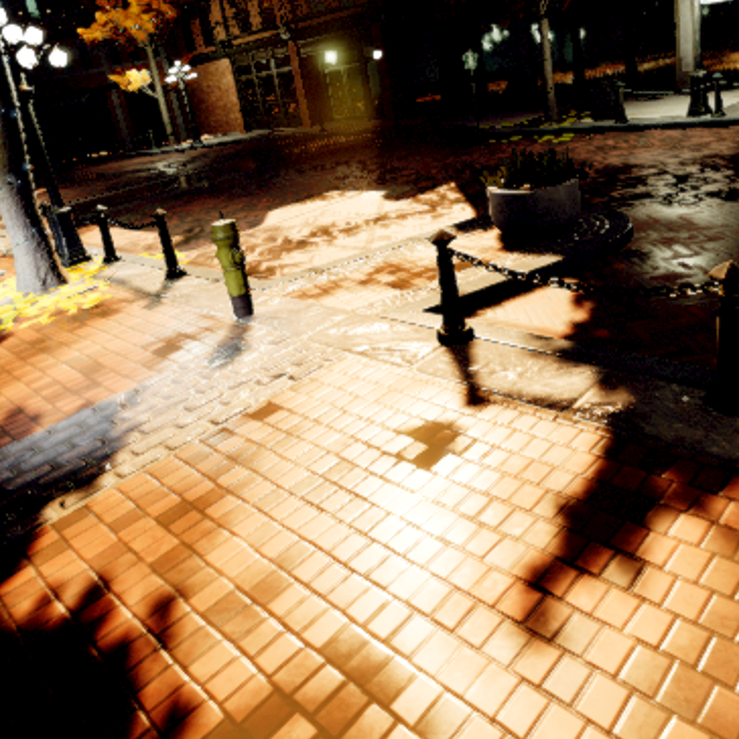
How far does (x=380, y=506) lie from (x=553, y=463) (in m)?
0.94

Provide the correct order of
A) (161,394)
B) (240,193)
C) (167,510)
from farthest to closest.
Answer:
(240,193) > (161,394) > (167,510)

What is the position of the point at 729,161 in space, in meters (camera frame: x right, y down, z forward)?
(5.45, -3.16, 9.37)

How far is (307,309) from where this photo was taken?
20.6 ft

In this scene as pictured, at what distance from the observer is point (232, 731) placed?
256 centimetres

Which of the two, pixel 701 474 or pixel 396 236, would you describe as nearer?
pixel 701 474

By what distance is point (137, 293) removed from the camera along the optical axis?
789 cm

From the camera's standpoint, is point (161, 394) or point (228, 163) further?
point (228, 163)

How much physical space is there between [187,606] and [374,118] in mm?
23334

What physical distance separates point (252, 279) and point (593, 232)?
12.7 feet

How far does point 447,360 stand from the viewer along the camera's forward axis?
15.7ft

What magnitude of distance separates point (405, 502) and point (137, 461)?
184 centimetres

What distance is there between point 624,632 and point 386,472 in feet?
4.89

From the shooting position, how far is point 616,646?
2.56 m

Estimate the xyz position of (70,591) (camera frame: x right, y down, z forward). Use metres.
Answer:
(-1.44, 1.04, 3.36)

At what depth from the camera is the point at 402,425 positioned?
416cm

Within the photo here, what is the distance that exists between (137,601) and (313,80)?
2632cm

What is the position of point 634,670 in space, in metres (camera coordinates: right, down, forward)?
(0.93, 1.03, 2.47)

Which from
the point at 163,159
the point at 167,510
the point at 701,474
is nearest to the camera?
the point at 701,474

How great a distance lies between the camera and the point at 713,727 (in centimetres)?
226

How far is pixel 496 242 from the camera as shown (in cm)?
727

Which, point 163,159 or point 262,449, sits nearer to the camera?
point 262,449

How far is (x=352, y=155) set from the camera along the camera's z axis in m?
17.2
